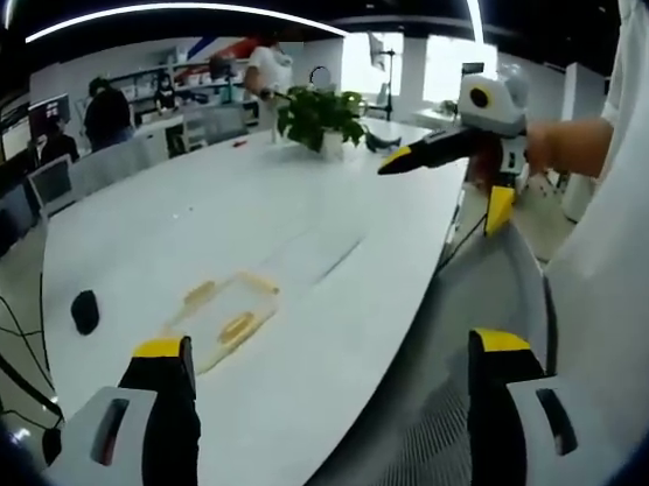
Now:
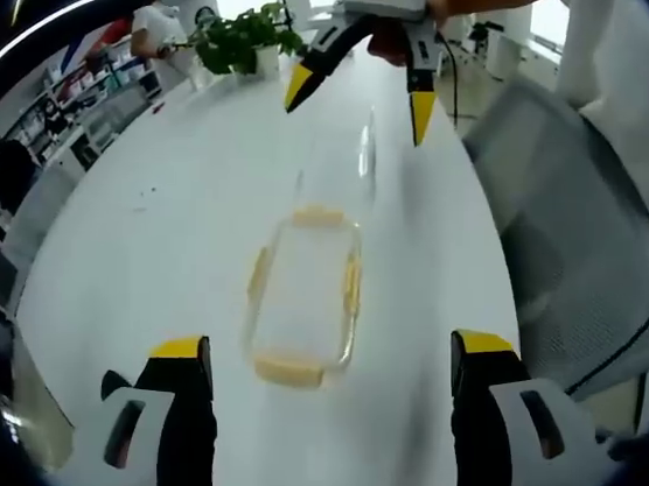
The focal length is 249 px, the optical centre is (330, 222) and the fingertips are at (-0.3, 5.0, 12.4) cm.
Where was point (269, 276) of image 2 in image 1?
[207, 302]
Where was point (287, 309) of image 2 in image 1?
[199, 323]
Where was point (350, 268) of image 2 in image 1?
[244, 319]
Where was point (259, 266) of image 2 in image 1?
[201, 291]
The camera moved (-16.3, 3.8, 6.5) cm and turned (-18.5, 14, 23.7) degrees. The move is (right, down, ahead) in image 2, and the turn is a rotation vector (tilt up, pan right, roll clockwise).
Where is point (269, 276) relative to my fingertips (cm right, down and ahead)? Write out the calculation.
Same point in image 1: (207, 302)
Lens distortion: too large to triangulate
Depth ≈ 27.0 cm
Right of the camera ≈ -7.0 cm
Down from the camera ≈ 6.1 cm
Offset = (right, down, depth) - fingertips = (-7.0, 6.1, 27.0) - (-0.3, 5.0, 12.4) = (-6.7, 1.1, 14.6) cm
Between the fingers? no
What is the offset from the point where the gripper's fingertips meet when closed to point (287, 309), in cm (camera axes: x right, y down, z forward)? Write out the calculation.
Same point in image 1: (199, 323)
Lens distortion: too large to triangulate
Depth ≈ 24.4 cm
Right of the camera ≈ -4.5 cm
Down from the camera ≈ 9.0 cm
Offset = (right, down, depth) - fingertips = (-4.5, 9.0, 24.4) - (-0.3, 5.0, 12.4) = (-4.2, 4.0, 12.0) cm
Between the fingers? no
